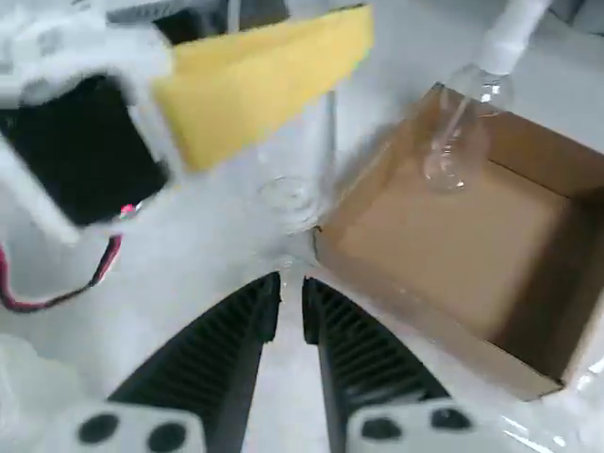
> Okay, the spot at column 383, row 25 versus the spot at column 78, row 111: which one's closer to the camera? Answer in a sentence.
Of the spot at column 383, row 25 and the spot at column 78, row 111, the one in front from the camera's view is the spot at column 78, row 111.
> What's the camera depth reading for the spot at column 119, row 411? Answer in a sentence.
The spot at column 119, row 411 has a depth from the camera of 7.5 centimeters.
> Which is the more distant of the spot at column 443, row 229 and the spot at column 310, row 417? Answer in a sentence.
Out of the spot at column 443, row 229 and the spot at column 310, row 417, the one further from the camera is the spot at column 443, row 229.
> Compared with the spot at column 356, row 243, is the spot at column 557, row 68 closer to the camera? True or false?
False.
